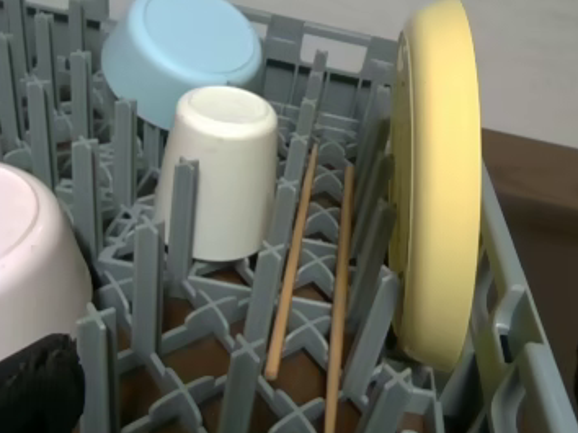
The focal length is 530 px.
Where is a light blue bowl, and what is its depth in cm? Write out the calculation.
Position in the image: (182, 44)
Edges: (107, 81), (247, 20)
Span in pixels = √((247 − 107)² + (81 − 20)²) = 153 px
True span ≈ 11.0 cm
Distance = focal length × true span / span in pixels = 530 × 11.0 / 153 = 38.1 cm
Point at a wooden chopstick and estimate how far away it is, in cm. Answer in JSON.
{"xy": [276, 353], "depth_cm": 26.5}
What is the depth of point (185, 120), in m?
0.281
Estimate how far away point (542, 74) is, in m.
0.575
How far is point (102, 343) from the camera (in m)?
0.178
